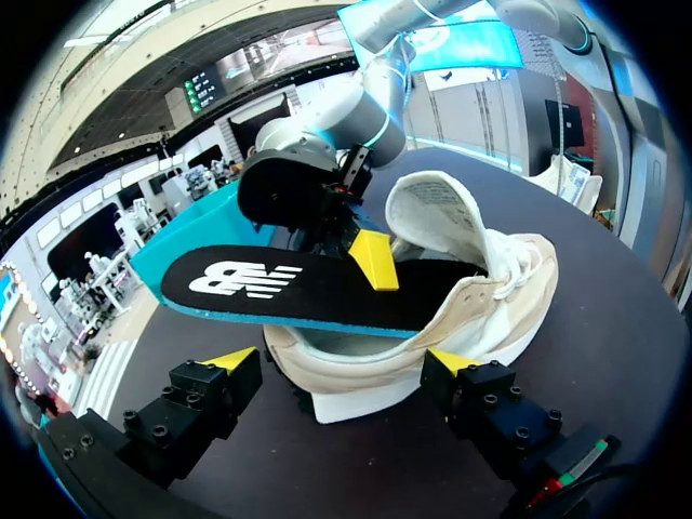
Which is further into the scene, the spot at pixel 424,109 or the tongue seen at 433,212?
The spot at pixel 424,109.

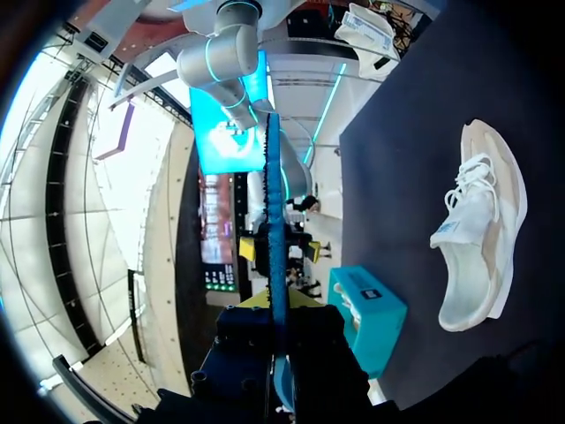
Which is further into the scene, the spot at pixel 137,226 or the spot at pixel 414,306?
The spot at pixel 137,226.

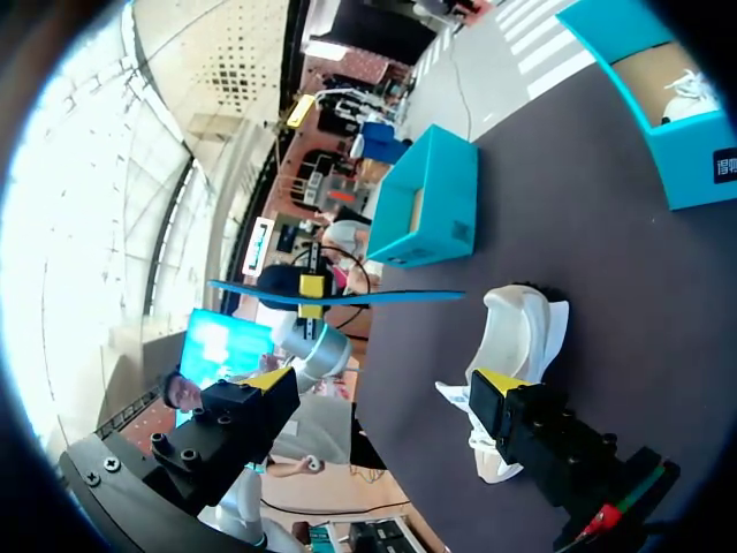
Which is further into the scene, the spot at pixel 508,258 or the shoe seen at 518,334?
The spot at pixel 508,258.

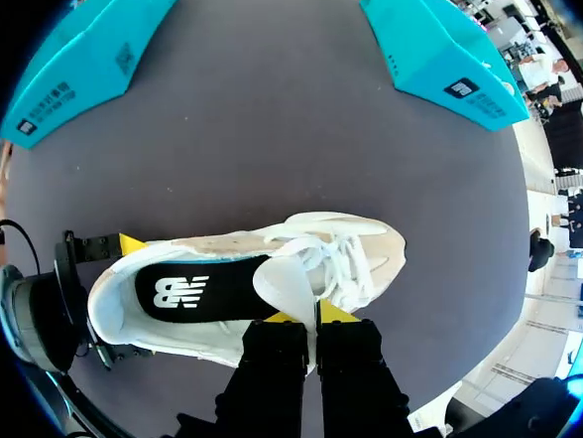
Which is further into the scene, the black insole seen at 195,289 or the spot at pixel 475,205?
The spot at pixel 475,205.

